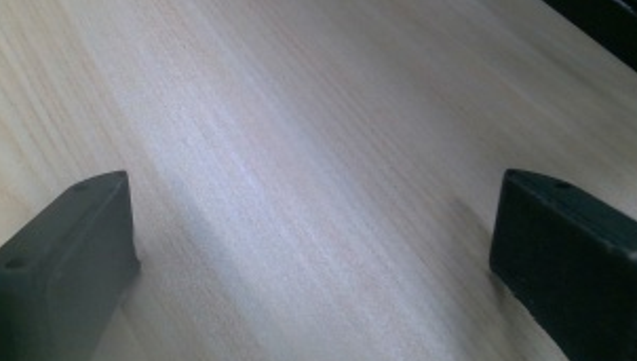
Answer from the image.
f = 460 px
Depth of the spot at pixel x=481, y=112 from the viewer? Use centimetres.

Around 12.5 centimetres.

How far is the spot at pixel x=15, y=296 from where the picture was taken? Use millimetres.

Around 54 millimetres.

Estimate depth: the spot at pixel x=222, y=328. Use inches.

About 3.8 inches.

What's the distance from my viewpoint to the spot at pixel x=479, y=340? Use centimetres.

The camera is 9.8 centimetres from the spot at pixel x=479, y=340.

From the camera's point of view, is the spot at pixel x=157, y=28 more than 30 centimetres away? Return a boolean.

False

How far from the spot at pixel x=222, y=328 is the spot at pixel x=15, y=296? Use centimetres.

It comes to 4.8 centimetres.

